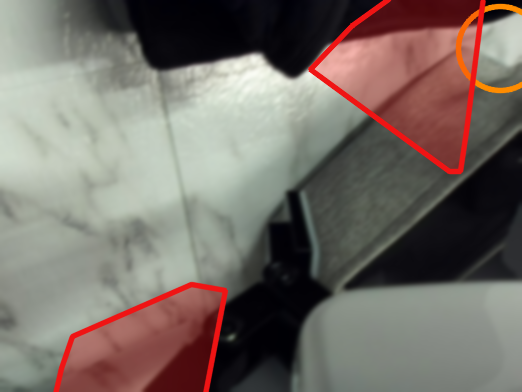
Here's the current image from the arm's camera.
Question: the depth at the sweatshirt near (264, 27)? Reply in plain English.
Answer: The sweatshirt near (264, 27) sits about 18.9 cm away.

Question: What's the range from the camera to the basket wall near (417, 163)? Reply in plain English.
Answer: 35.5 cm, roughly.

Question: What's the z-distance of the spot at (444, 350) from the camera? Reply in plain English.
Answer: About 6.8 cm.

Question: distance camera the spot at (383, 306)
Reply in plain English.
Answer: Roughly 7.7 cm.

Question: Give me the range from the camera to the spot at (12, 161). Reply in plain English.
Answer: It's roughly 26.0 cm from the lens.

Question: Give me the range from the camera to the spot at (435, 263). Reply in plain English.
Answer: Its depth is about 50.8 cm.

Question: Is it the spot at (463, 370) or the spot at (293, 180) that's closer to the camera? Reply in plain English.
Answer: The spot at (463, 370), it seems.

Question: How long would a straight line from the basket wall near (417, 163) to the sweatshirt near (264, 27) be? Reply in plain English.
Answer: roughly 22.4 cm

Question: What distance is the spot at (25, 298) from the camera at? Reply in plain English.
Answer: 32.6 cm.

